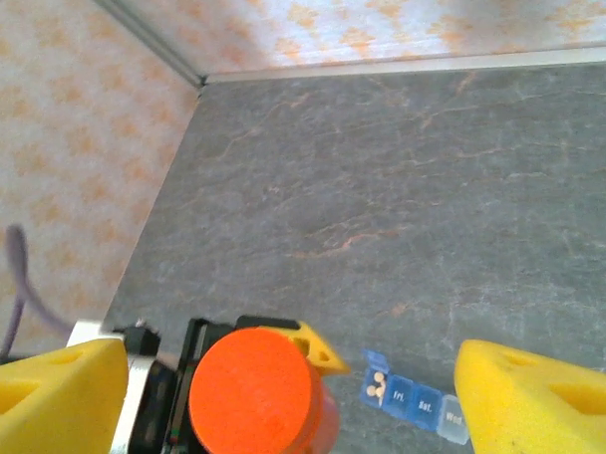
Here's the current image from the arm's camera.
In the direction the gripper is pointing, how far off is the orange cap? No need to be exact.
~4 centimeters.

how about the orange cap, up or down from the tool axis in the gripper cam?
Down.

Does the orange cap appear on the right-hand side relative to the gripper? (Y/N)
N.

